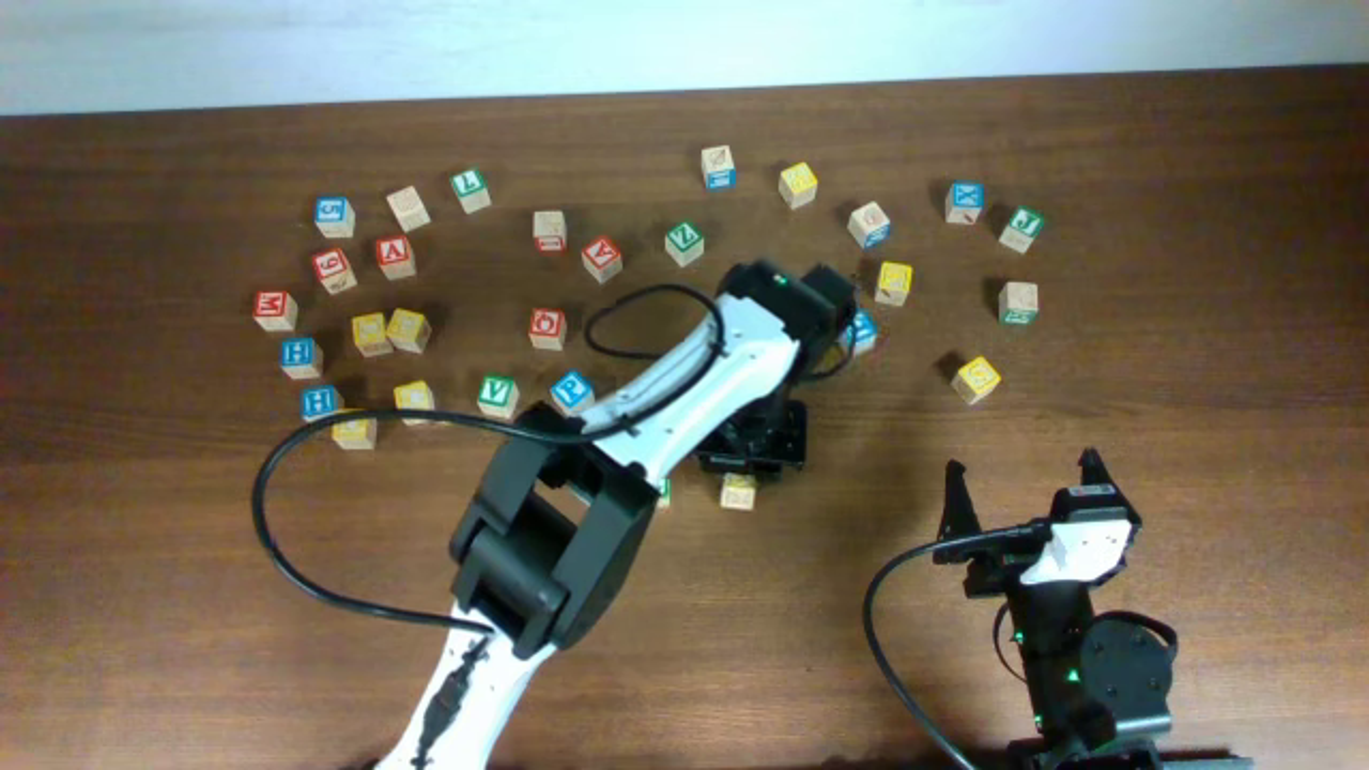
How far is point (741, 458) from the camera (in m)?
0.814
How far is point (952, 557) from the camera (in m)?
0.729
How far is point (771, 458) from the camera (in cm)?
81.3
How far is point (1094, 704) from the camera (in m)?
0.611
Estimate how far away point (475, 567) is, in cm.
56.6
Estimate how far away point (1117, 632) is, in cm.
61.0
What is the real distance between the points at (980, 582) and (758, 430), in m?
0.204
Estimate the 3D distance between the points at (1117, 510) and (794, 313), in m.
0.290
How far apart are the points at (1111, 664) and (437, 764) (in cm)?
43.1
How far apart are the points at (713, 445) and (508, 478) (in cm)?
29.8
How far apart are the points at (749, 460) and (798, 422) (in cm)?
5.7
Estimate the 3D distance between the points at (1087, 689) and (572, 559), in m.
0.332
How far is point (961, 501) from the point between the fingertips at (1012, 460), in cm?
7.3
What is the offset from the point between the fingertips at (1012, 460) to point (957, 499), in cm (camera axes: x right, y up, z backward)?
-5.5, -2.6, 4.0
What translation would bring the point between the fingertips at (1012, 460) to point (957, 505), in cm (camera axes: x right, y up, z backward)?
-5.7, -3.0, 4.5
